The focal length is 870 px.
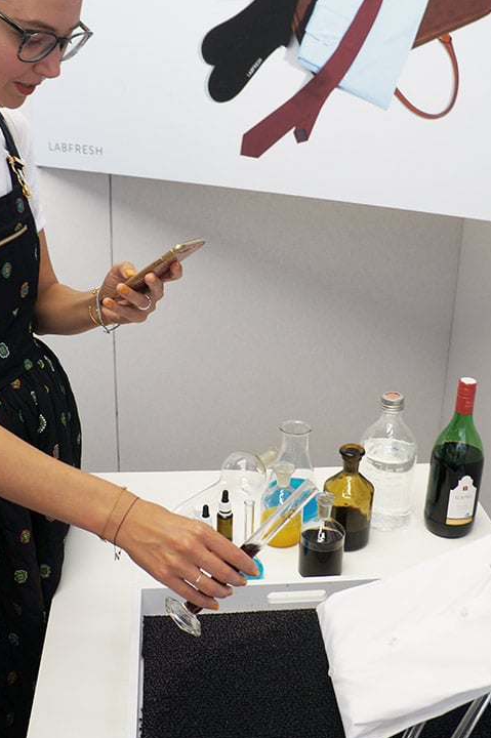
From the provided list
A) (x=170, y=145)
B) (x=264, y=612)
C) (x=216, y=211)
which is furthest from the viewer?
(x=216, y=211)

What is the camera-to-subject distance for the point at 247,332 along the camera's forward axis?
8.65ft

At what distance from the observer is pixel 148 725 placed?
3.47 feet

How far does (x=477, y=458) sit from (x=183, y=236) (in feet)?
4.56

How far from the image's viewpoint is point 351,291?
8.52 feet

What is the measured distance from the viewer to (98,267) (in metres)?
2.52

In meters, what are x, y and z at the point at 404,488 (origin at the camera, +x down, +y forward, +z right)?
(0.19, 1.43, 0.26)

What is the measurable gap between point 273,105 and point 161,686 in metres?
1.28

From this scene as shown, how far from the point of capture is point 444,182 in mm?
1786

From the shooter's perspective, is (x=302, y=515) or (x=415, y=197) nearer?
(x=302, y=515)

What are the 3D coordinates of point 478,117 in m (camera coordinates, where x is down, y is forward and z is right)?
(-0.50, 1.69, 0.46)

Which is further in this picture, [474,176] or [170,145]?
[170,145]

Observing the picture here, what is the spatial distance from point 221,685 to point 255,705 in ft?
0.18

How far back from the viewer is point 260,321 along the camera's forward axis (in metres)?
2.63

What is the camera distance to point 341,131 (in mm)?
1873

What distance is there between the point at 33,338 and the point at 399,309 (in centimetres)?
139

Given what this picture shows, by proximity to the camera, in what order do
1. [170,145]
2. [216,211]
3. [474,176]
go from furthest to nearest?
[216,211] → [170,145] → [474,176]

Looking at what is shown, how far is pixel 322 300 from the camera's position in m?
2.61

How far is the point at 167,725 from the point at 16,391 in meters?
0.56

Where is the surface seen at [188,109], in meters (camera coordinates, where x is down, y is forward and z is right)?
(-0.60, 2.01, -0.13)

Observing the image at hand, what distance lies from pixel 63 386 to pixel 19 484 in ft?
1.45

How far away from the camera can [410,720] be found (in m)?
0.96

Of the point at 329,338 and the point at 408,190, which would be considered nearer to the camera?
the point at 408,190
